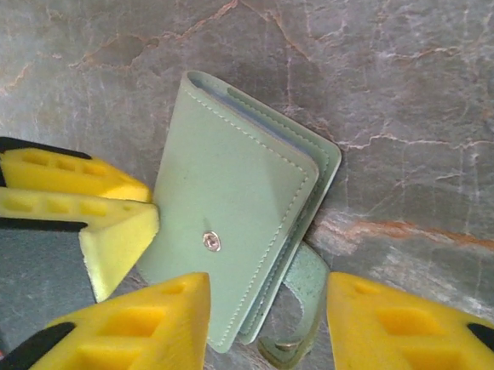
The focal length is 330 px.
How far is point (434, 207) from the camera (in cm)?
10.2
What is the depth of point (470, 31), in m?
0.091
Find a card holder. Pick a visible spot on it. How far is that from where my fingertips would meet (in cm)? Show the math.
Where the fingertips would meet: pixel (269, 288), depth ≈ 9.3 cm
Card holder: pixel (244, 178), depth ≈ 11.9 cm
Forward = object depth - fingertip depth = 11.9 - 9.3 = 2.6 cm
Right of the fingertips ≈ -0.9 cm
Down from the fingertips ≈ -3.0 cm
Distance = √(forward² + right² + down²) = √(2.6² + (-0.9)² + (-3.0)²) = 4.1 cm
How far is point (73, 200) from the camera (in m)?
0.128
